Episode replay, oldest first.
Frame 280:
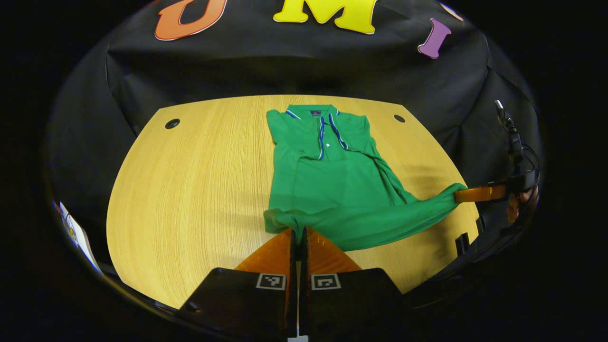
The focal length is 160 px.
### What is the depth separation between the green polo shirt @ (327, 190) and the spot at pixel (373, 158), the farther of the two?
Roughly 5.0 centimetres.

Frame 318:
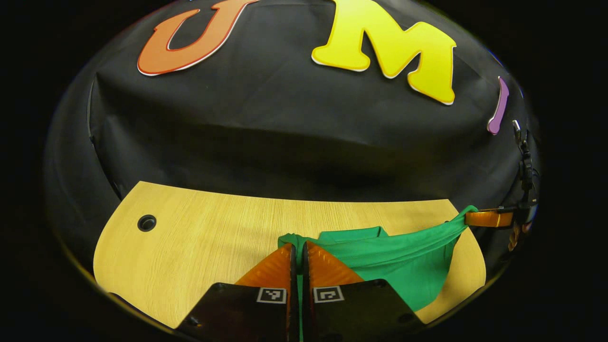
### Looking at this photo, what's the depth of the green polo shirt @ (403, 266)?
Roughly 18.9 centimetres.

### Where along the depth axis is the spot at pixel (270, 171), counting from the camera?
Roughly 34.2 centimetres.

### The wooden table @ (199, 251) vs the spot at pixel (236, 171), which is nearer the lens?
The wooden table @ (199, 251).

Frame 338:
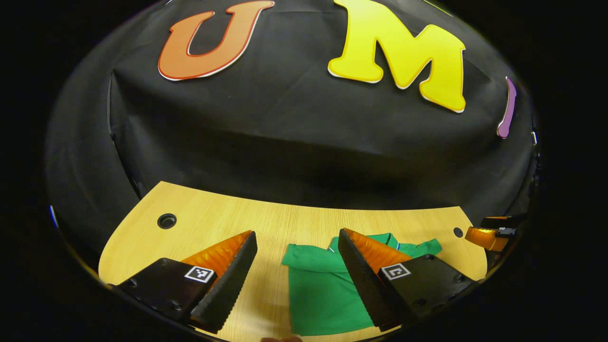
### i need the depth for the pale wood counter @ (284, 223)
Roughly 31.1 centimetres.

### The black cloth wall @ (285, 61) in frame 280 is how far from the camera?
Roughly 36.9 centimetres.

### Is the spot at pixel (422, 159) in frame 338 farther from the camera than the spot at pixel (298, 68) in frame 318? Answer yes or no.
Yes.

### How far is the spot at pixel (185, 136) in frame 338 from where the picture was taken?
Roughly 29.3 centimetres.

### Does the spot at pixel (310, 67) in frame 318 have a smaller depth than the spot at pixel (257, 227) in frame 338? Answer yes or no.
Yes.

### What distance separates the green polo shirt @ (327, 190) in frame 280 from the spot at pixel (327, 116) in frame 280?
Roughly 27.1 centimetres.

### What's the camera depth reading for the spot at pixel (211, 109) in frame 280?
Roughly 43.6 centimetres.

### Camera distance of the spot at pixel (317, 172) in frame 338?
Roughly 36.6 centimetres.

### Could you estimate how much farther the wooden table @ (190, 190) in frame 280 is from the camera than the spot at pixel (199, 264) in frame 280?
Roughly 7.9 centimetres.

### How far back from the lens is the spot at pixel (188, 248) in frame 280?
Roughly 18.9 centimetres.

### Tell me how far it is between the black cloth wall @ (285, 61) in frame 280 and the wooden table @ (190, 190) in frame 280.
Roughly 50.3 centimetres.

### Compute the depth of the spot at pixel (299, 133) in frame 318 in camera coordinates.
Roughly 29.1 centimetres.

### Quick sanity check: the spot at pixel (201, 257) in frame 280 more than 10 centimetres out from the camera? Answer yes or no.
Yes.

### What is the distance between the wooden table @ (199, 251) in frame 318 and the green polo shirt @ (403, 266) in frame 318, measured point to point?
Roughly 37.7 centimetres.

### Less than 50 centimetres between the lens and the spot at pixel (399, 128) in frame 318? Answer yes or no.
Yes.

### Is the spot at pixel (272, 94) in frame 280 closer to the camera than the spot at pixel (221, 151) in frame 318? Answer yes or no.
No.

